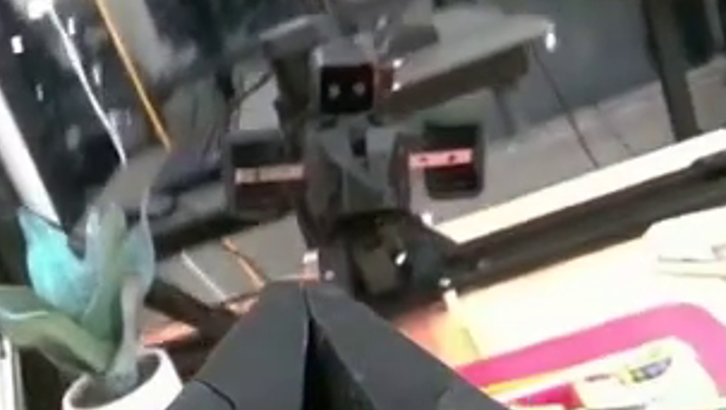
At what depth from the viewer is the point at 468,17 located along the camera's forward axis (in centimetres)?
132.4

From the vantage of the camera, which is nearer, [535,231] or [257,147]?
[257,147]

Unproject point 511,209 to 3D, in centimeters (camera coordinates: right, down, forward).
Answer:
(16.1, 0.4, 90.9)

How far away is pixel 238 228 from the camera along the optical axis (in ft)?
3.648

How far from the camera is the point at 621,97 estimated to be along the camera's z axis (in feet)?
12.504

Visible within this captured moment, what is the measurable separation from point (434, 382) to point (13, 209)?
0.724m

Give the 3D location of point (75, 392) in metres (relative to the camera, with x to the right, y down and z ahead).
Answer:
(-0.248, 0.162, 0.644)

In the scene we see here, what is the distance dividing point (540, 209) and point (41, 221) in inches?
20.59

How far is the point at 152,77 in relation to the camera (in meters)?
3.647

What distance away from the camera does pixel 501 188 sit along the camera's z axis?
11.168 feet

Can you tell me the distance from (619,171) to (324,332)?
88.2cm

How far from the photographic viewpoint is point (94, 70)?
362.1 cm

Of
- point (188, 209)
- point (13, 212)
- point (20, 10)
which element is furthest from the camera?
point (20, 10)

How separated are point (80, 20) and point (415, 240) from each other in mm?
3250

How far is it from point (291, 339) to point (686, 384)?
1.518ft

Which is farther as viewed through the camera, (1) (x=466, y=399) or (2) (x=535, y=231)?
(2) (x=535, y=231)

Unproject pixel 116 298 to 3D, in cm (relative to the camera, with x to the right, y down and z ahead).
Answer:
(-19.6, 7.4, 59.5)

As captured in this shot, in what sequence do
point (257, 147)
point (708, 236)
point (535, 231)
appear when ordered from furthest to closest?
point (535, 231)
point (708, 236)
point (257, 147)

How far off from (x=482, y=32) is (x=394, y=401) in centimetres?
118.3

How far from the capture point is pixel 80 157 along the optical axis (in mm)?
3727

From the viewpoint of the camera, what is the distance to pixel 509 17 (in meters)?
1.226

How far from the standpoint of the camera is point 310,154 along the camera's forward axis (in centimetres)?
57.0

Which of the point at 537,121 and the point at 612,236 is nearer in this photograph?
the point at 612,236
